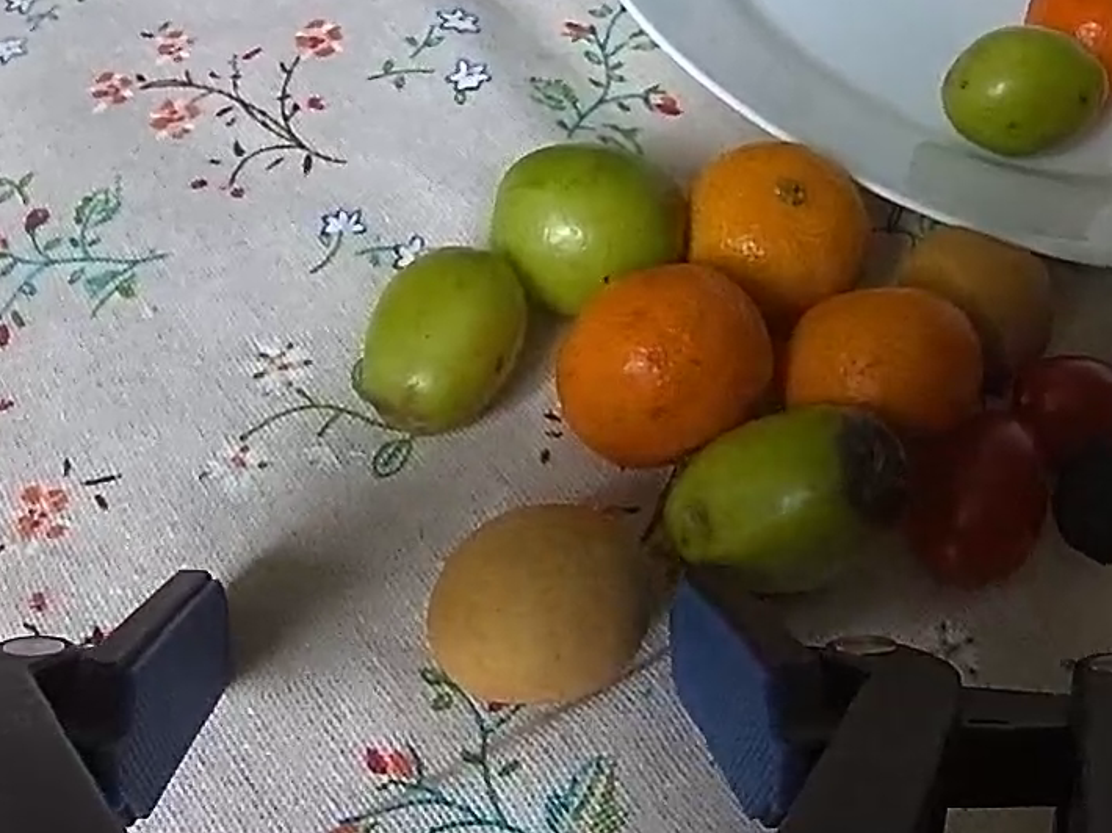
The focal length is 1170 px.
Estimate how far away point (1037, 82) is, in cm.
21.1
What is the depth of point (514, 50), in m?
0.247
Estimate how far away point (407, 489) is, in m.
0.183
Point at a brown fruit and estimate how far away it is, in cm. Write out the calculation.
Position in the image: (537, 605)
Endpoints: (548, 504), (548, 706)
Size in pixels = 706 − 504 = 202 px
Actual size ≈ 2.8 cm
Distance = focal length × actual size ÷ size in pixels = 1170 × 2.8 ÷ 202 = 16.2 cm
